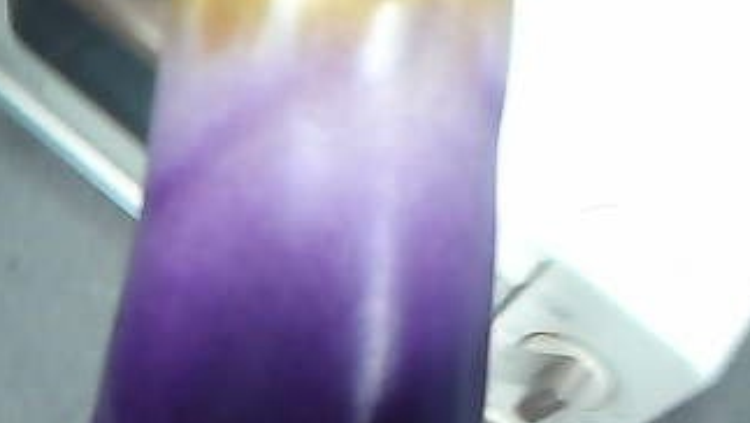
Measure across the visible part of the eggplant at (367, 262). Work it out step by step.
True span ≈ 3.2 cm
Opposite edges: (134, 251), (493, 268)
Span in pixels = sqrt((493 - 134)^2 + (268 - 251)^2) = 359 px
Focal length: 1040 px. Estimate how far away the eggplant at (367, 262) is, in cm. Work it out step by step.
Distance from the camera = focal length * true span / span in pixels = 1040 * 3.2 / 359 = 9.3 cm
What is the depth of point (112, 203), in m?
0.55
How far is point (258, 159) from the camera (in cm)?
8.8
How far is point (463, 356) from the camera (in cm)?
9.1
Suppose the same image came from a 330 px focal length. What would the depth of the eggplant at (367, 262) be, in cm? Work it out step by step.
Distance from the camera = focal length * true span / span in pixels = 330 * 3.2 / 359 = 2.9 cm
